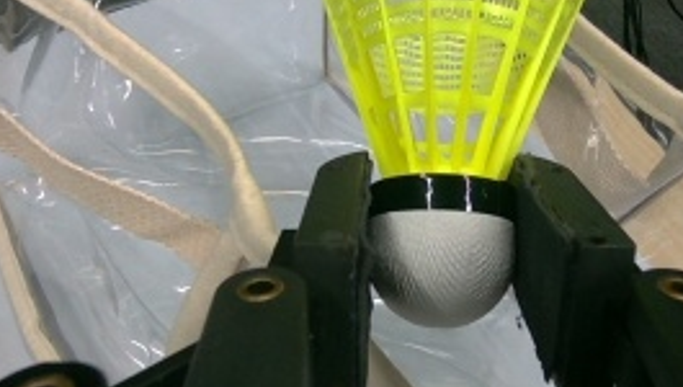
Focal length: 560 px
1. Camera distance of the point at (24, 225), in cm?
The point at (24, 225) sits about 32.5 cm away.
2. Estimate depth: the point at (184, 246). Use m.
Roughly 0.172 m.
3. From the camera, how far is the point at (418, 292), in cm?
That's 8.8 cm.
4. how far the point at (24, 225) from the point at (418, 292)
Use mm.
I get 301 mm.
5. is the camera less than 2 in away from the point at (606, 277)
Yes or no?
no
